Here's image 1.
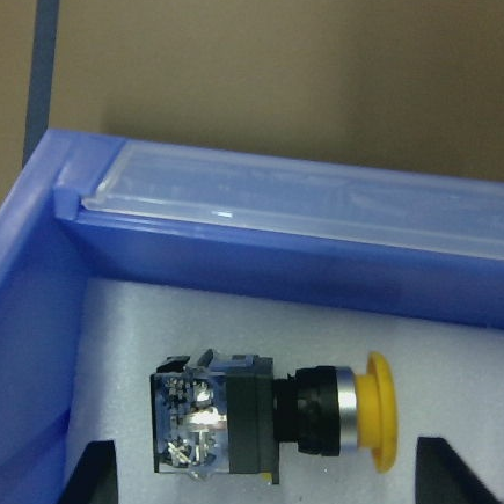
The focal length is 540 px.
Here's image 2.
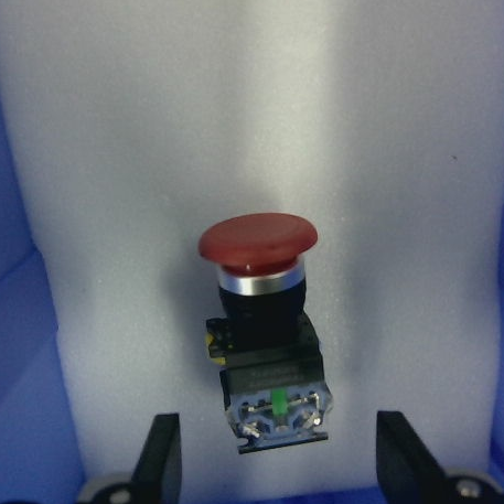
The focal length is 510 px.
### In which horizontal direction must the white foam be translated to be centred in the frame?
Right

